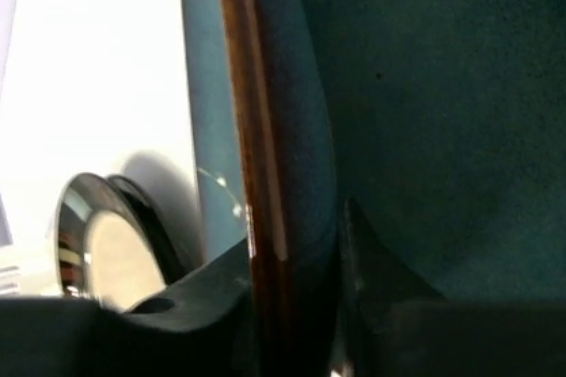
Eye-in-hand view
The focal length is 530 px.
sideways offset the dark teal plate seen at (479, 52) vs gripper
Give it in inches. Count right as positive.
2.0

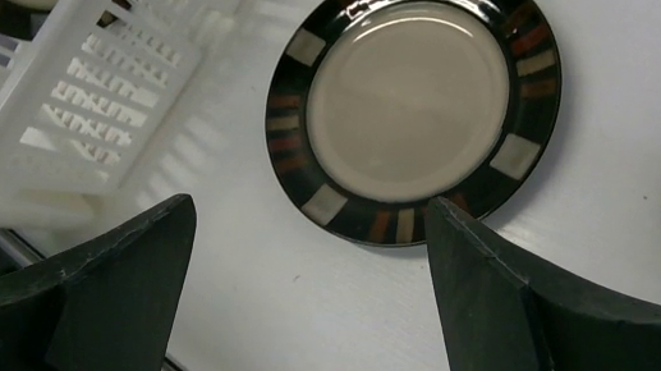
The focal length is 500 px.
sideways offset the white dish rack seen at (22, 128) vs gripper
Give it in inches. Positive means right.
-8.9

